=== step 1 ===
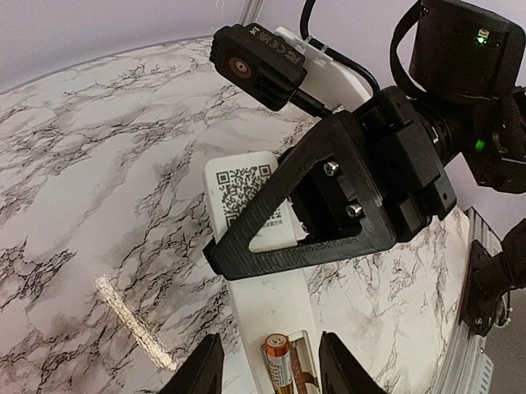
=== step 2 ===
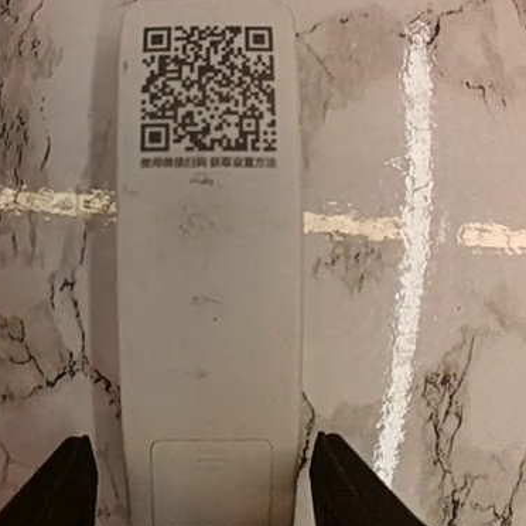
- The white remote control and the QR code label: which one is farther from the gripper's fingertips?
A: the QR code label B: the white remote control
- A
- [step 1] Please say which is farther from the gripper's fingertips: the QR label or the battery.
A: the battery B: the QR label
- B
